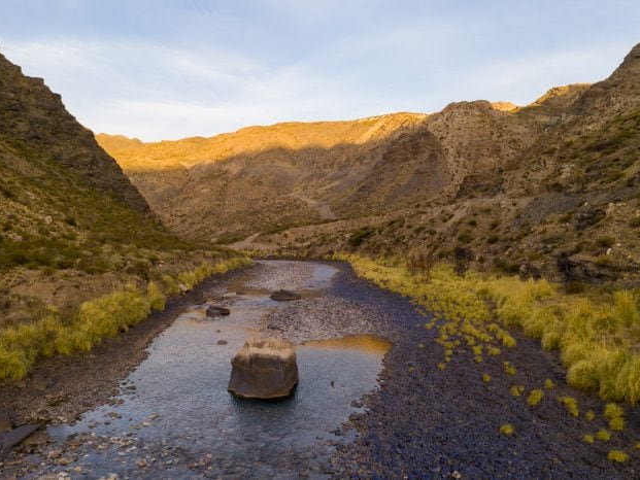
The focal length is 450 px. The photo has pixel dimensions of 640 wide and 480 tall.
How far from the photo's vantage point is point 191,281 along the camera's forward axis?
42.1m

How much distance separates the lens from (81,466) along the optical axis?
11.0 metres

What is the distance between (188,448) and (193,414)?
2.31 meters

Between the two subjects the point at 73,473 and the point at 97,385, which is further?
the point at 97,385

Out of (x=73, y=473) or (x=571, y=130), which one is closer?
(x=73, y=473)

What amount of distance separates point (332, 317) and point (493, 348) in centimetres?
1197

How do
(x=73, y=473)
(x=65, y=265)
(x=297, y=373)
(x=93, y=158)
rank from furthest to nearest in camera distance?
(x=93, y=158), (x=65, y=265), (x=297, y=373), (x=73, y=473)

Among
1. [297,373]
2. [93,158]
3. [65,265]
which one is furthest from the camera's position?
[93,158]

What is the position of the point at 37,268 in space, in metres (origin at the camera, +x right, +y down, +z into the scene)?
(-16.98, 1.71, 26.33)

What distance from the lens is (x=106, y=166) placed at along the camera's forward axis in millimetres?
70906

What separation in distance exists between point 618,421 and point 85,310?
22.7 meters

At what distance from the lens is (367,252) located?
75.4 meters

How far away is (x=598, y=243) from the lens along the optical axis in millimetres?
30583

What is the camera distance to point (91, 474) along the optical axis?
35.0 ft

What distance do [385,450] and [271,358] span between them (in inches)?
235

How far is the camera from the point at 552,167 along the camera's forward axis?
180 feet

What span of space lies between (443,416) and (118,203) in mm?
61366

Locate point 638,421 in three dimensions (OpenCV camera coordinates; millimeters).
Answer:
(9014, 5157, 12874)

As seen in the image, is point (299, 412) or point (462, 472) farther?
point (299, 412)

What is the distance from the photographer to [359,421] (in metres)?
13.8

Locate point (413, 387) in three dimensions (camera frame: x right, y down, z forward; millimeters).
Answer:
(3456, 5469, 16568)

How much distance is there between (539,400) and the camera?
1472 cm

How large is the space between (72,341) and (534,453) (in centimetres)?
1864
